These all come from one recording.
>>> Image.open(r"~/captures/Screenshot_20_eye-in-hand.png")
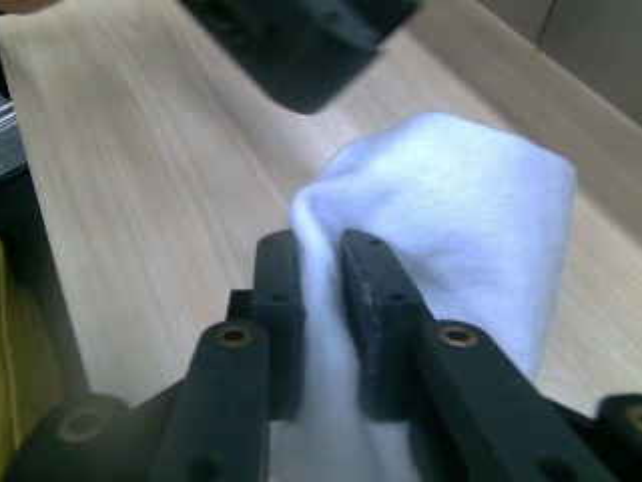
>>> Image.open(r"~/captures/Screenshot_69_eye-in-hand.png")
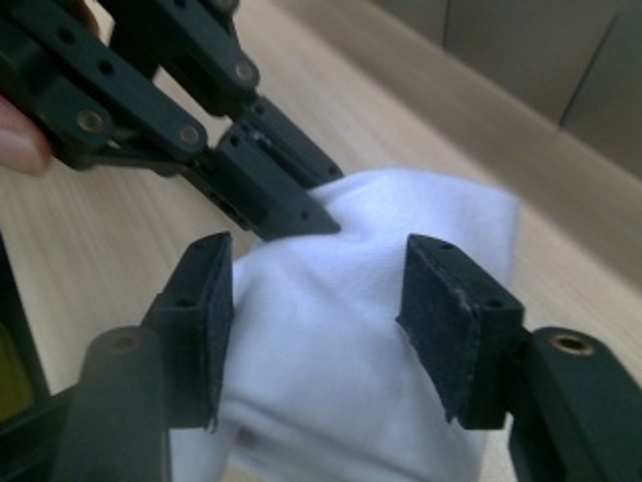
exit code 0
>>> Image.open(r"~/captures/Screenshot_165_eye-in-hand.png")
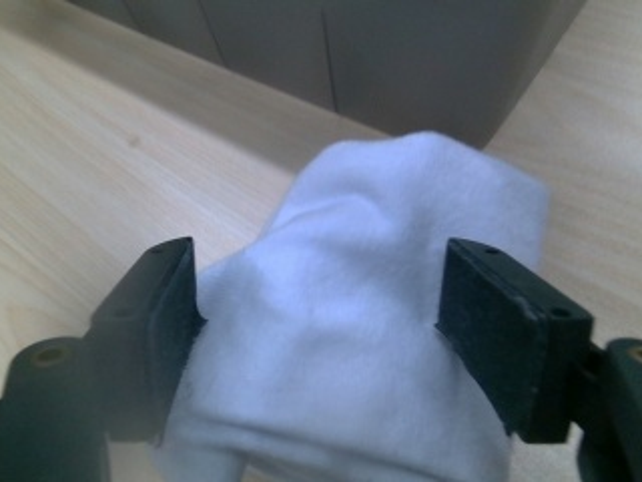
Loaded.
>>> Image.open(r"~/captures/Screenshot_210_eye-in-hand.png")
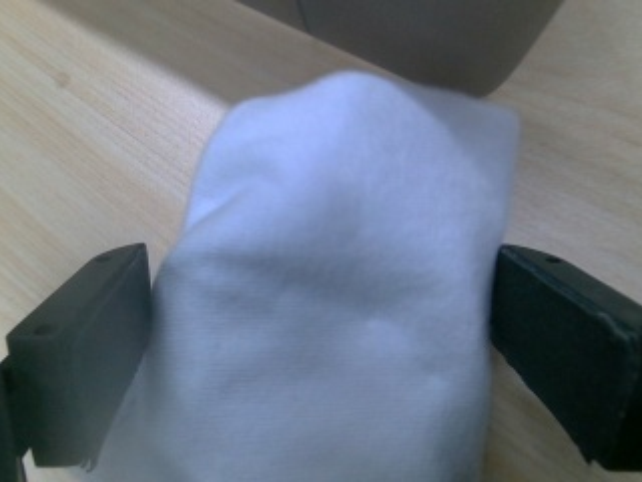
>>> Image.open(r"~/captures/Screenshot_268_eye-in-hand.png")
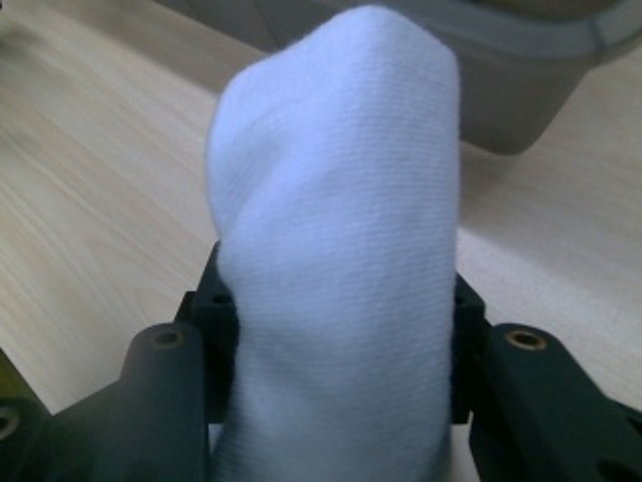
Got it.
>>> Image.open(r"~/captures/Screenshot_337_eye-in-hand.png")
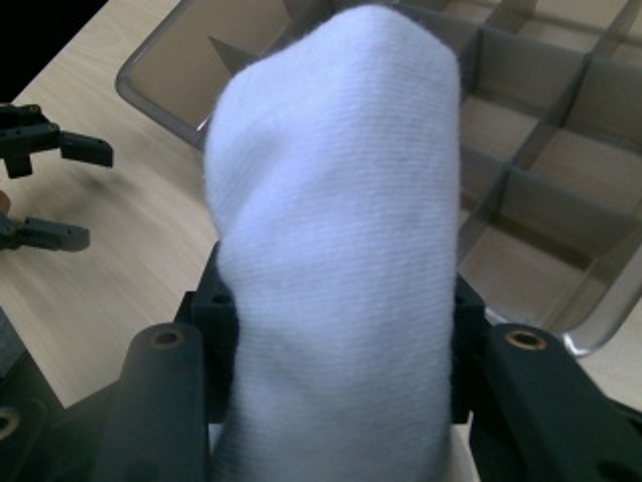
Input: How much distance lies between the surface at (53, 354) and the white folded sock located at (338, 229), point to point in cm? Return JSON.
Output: {"value_cm": 32.4}
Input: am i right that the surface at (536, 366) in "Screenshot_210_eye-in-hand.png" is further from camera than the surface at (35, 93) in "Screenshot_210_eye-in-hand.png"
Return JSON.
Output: {"value": false}
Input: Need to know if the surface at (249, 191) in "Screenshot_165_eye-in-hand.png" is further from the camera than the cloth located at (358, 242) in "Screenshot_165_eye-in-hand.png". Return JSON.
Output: {"value": true}
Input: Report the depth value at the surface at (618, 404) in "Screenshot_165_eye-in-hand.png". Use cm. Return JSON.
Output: {"value_cm": 5.9}
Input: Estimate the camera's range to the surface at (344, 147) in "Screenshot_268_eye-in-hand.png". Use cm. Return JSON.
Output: {"value_cm": 6.6}
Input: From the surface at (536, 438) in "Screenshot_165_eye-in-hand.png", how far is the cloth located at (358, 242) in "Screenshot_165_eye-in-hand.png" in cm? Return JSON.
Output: {"value_cm": 4.8}
